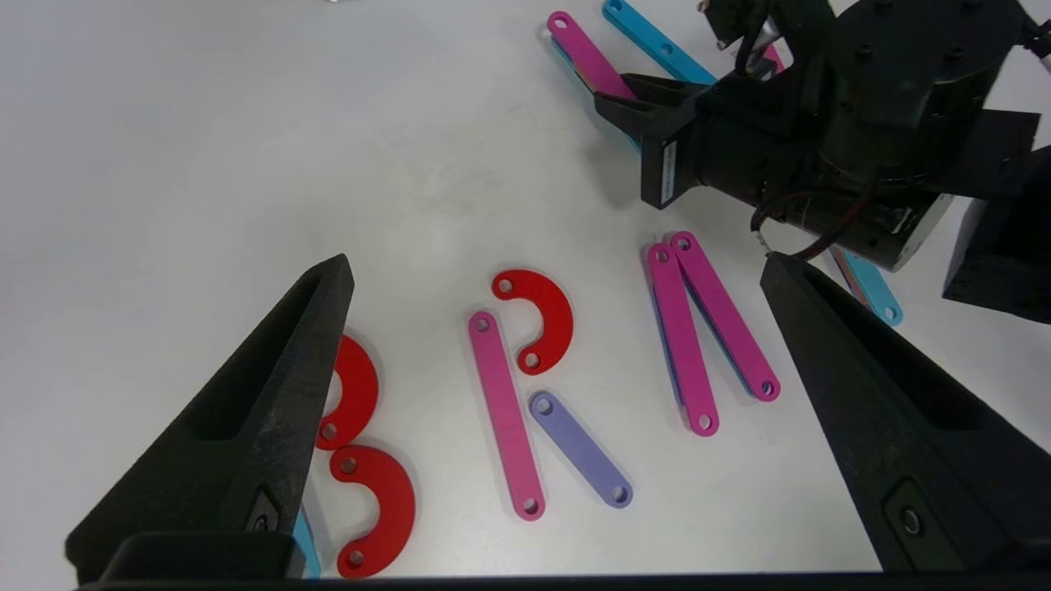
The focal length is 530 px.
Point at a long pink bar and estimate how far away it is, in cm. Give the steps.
Position in the image: (732, 329)
Edge pixels: (676, 233), (772, 399)
Size in pixels = sqrt((772 - 676)**2 + (399 - 233)**2) = 192 px
Real size ~ 13.0 cm
Depth = focal length * real size / size in pixels = 530 * 13.0 / 192 = 35.9 cm
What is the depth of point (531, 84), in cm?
38.1
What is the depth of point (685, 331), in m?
0.351
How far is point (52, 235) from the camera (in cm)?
30.0
